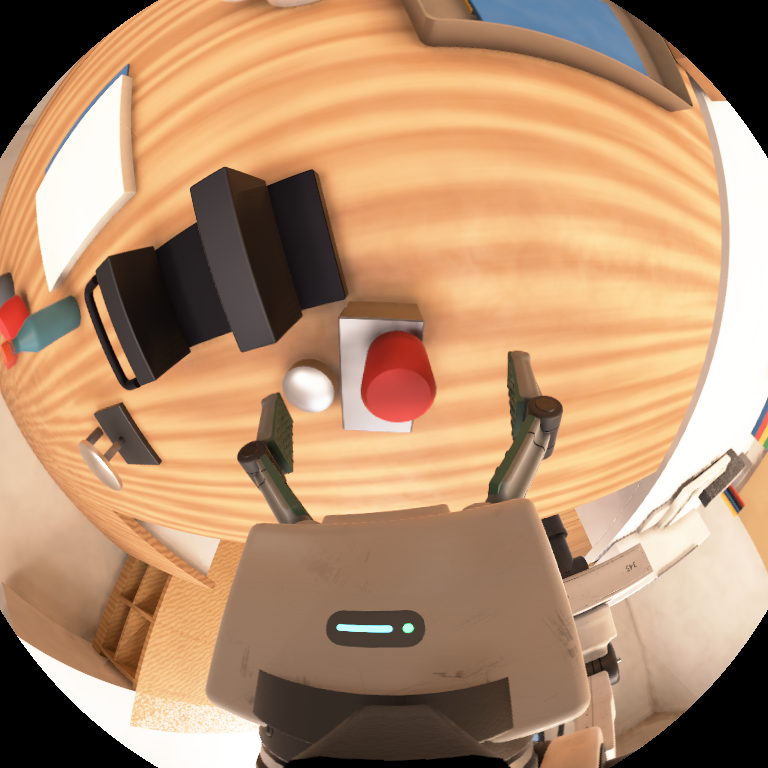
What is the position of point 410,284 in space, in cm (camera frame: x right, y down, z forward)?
(2.2, -8.3, 21.2)

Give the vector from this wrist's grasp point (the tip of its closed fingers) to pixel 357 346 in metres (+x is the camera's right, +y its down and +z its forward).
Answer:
(-0.024, -0.029, 0.030)

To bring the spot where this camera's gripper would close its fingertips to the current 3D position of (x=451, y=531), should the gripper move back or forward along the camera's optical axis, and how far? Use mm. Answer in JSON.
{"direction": "back", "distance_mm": 107}

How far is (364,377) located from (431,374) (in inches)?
1.47

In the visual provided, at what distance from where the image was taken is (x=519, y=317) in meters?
0.22

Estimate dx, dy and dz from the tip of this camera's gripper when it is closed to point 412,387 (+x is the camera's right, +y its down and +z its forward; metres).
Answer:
(0.010, -0.001, -0.012)

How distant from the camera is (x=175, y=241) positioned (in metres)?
0.17

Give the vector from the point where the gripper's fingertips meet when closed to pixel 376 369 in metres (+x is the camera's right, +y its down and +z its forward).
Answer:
(-0.010, -0.011, -0.014)

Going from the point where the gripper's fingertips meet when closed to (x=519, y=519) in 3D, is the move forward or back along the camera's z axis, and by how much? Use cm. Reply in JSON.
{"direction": "back", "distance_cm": 10.9}

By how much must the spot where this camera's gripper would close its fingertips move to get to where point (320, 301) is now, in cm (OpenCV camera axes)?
(-5.6, -6.8, 4.5)

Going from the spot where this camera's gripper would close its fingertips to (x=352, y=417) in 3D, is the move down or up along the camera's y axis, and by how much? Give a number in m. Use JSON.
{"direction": "down", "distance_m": 0.025}

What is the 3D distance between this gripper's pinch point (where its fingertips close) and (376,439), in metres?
0.15

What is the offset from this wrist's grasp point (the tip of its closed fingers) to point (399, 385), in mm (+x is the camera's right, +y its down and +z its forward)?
(3, -2, -13)

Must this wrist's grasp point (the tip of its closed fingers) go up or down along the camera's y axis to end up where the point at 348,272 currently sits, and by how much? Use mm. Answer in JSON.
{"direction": "up", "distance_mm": 95}

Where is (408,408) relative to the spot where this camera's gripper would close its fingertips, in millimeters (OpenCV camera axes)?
(9, 11, -5)

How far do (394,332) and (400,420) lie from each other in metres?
0.06

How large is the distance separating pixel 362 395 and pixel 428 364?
4.2cm

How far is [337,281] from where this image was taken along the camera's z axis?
0.20 metres

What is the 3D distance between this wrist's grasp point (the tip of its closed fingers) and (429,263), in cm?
11.5

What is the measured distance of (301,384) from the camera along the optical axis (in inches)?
9.45
